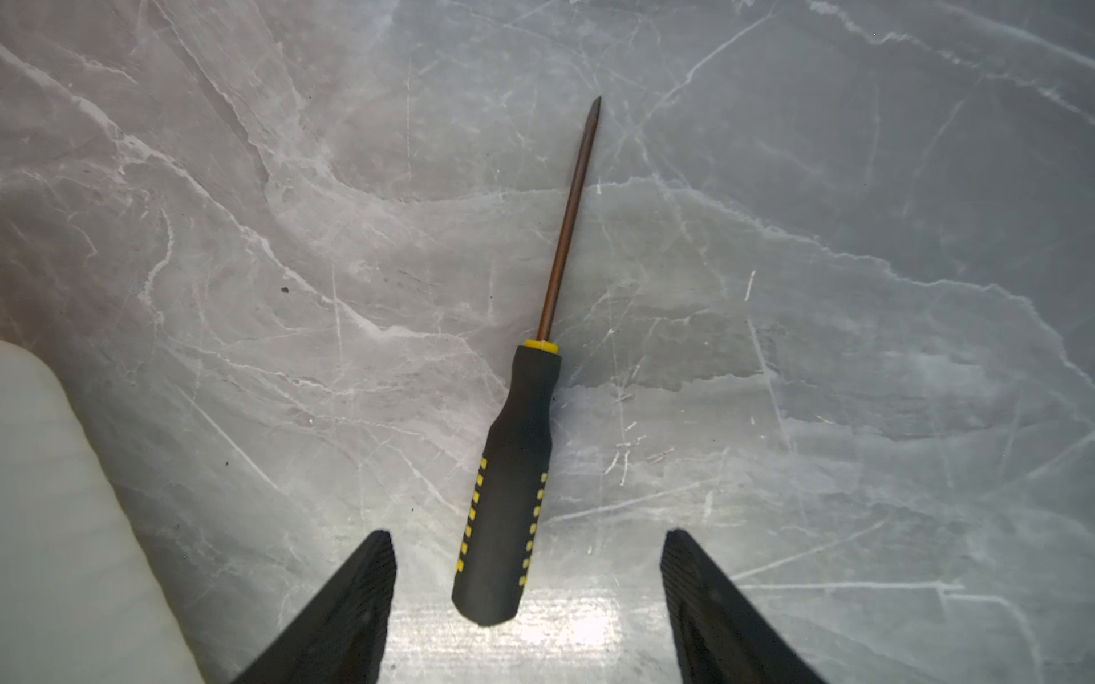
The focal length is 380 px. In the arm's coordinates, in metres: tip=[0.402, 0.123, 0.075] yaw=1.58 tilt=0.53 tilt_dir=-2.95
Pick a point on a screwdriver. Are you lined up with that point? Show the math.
Screwdriver: pixel (499, 528)
Going straight down, the gripper lands at: (545, 493)
Error right in the image ≈ -0.015 m
Error up in the image ≈ -0.011 m
Image right, in the arm's axes = (cos(yaw), sin(yaw)) = (cos(1.58), sin(1.58)) = (-0.009, 1.000)
Image up, in the arm's axes = (-sin(yaw), cos(yaw)) = (-1.000, -0.009)
Move = error right × image right + error up × image up = -0.015 × (-0.009, 1.000) + (-0.011) × (-1.000, -0.009) = (0.011, -0.015) m
Target = tip + move = (0.402, 0.123) + (0.011, -0.015) = (0.413, 0.108) m
Length of the move = √(0.011² + (-0.015)²) = 0.019 m
Lined up (within 0.02 m)? 0.019 < 0.02, so yes
